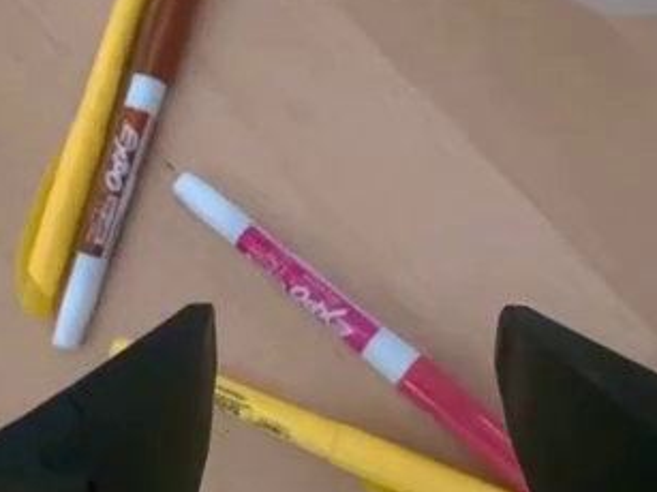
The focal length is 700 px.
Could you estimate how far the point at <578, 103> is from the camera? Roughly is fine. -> It's 19 cm away.
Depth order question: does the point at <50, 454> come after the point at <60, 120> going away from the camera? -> No.
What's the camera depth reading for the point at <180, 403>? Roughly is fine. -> That's 8 cm.
